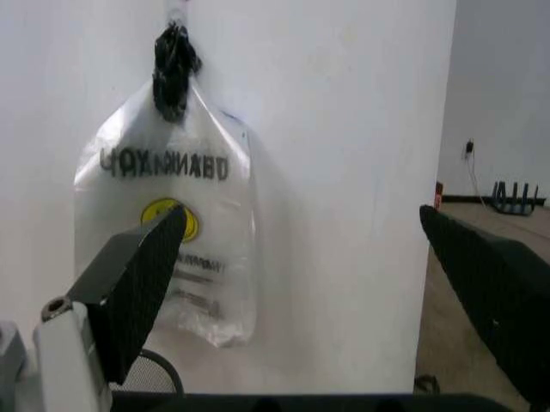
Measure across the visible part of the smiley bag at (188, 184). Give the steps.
Physical span: about 29.0 cm
Edges: (74, 186), (250, 183)
Apparent span = sqrt((250 - 74)^2 + (186 - 183)^2) = 176 px
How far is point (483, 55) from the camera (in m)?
2.401
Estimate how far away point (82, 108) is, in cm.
53.5
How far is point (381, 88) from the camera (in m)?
0.523
